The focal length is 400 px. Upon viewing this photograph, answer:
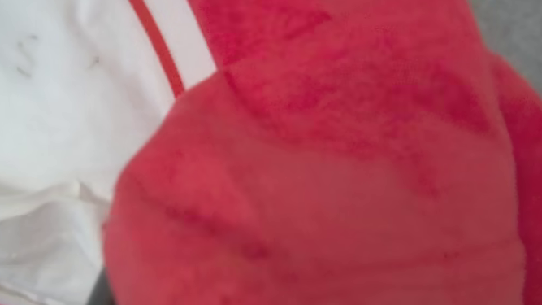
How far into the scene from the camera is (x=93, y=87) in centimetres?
10.1

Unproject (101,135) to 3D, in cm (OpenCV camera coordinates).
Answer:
(-4.6, -0.5, 10.2)

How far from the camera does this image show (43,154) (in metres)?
0.103

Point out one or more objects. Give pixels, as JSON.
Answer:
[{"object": "garment", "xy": [315, 191]}]

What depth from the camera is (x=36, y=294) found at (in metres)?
0.104

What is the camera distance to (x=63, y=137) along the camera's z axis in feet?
0.336

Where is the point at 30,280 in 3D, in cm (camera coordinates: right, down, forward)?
(-6.8, 3.7, 10.3)

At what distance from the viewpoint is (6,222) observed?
0.097 m

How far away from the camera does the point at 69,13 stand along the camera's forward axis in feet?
0.322

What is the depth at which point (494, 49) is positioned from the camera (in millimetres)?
109

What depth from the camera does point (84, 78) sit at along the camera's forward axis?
3.96 inches
